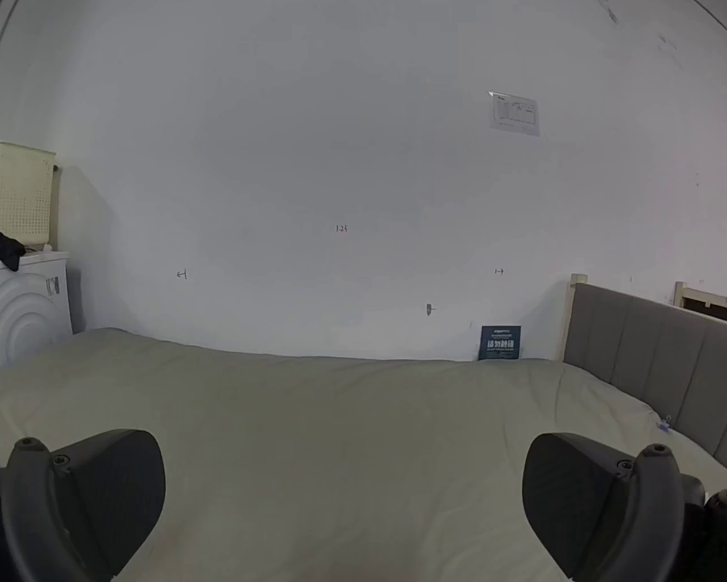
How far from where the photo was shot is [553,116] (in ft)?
3.507

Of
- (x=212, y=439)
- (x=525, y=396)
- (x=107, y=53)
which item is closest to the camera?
(x=212, y=439)

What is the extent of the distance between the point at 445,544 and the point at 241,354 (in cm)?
90.9

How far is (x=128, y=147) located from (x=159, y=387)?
1.063 metres

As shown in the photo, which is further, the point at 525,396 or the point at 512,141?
the point at 512,141

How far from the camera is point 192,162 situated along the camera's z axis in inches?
42.95

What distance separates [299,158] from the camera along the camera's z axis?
1.098m

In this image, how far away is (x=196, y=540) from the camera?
0.331 m

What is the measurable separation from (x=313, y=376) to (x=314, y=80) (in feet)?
3.489

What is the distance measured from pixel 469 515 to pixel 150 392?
793mm

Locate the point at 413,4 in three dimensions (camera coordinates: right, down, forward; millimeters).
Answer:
(225, -1191, 986)

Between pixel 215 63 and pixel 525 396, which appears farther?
pixel 215 63

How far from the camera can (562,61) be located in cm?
101.9

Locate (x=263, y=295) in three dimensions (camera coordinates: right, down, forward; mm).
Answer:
(-375, 18, 1171)

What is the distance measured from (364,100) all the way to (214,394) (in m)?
1.100

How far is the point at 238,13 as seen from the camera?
0.980m

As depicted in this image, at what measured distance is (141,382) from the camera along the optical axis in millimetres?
751

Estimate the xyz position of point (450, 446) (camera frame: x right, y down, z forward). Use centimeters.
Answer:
(18.6, 33.1, 62.5)

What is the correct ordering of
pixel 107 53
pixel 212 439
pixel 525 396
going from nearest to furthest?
1. pixel 212 439
2. pixel 525 396
3. pixel 107 53

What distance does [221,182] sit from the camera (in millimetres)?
1106

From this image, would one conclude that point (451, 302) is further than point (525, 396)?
Yes

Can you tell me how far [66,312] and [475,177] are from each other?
1.818 m

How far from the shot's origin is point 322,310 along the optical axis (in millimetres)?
1182
